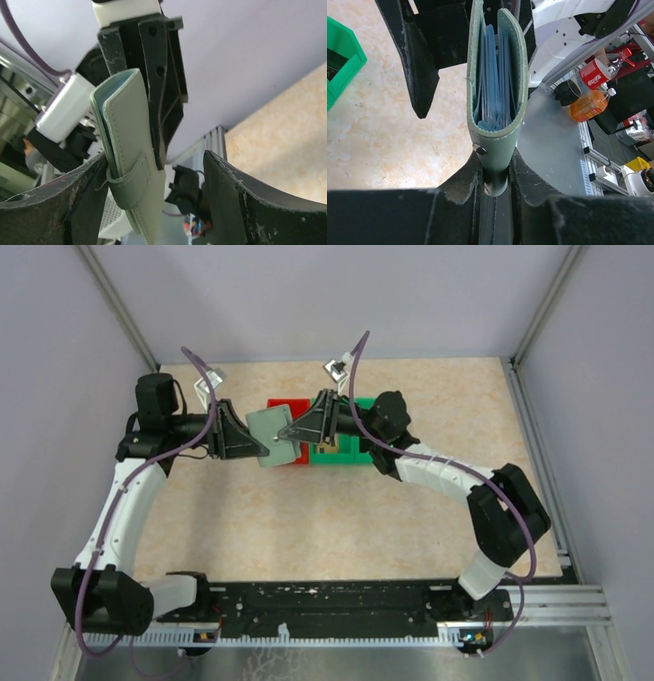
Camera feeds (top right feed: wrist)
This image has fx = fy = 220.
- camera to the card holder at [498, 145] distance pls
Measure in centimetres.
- 9 cm
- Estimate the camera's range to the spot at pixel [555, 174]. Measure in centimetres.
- 73 cm
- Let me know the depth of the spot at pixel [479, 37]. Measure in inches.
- 4 in
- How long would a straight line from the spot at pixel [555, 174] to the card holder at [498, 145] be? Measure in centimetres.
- 69 cm
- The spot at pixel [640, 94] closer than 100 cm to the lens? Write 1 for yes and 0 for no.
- 0
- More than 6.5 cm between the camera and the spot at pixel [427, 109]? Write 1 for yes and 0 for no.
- 1
